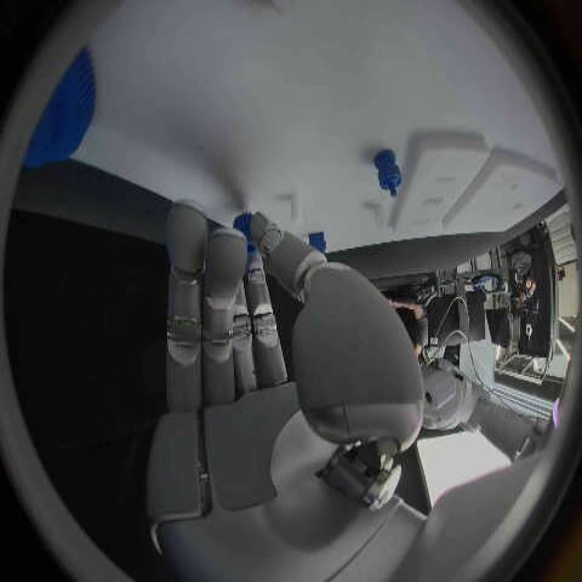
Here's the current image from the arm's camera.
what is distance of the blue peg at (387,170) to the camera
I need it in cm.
7.3 centimetres.
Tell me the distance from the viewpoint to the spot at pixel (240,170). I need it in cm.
8.8 centimetres.
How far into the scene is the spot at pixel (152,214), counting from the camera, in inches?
4.7 inches.
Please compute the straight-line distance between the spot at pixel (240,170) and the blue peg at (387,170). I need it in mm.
87 millimetres.
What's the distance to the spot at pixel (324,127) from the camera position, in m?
0.064 metres.
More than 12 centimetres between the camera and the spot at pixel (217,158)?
Nope.
